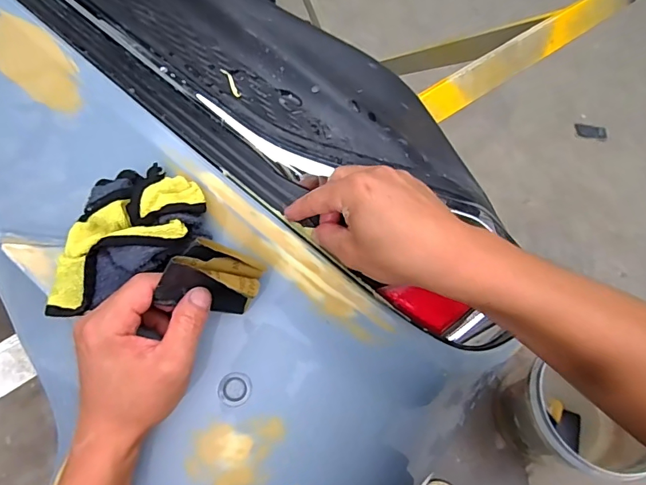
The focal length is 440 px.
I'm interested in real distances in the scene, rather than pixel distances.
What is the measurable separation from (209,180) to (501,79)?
0.432 m

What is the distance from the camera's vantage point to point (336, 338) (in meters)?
0.356

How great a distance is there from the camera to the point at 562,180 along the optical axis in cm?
167.5

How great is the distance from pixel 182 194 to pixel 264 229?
6.7 cm

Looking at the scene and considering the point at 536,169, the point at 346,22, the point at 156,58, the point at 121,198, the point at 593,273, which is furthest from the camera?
the point at 346,22

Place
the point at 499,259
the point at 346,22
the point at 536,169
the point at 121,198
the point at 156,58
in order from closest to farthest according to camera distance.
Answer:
the point at 499,259 < the point at 121,198 < the point at 156,58 < the point at 536,169 < the point at 346,22

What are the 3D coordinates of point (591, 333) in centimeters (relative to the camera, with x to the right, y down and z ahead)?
(15.1, 5.1, 25.3)

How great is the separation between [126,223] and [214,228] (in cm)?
6.5

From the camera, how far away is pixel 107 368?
0.880ft

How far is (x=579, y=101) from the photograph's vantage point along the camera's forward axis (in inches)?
69.73

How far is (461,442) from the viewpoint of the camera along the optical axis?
123.9 cm

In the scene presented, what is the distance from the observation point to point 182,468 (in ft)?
1.071

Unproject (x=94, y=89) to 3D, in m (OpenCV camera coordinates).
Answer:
(-0.193, -0.130, 0.372)

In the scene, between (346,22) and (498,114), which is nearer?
(498,114)

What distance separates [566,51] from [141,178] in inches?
74.10

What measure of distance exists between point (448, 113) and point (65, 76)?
41.3 centimetres

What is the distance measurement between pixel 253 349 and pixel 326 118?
0.205 m

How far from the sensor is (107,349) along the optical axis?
0.268 metres

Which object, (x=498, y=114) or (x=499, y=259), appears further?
(x=498, y=114)

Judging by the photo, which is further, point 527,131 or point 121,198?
point 527,131

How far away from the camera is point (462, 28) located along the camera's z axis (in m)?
2.108

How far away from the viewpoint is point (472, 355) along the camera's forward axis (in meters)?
0.400

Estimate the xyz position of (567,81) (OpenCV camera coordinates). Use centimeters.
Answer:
(95.9, -63.1, 176.5)
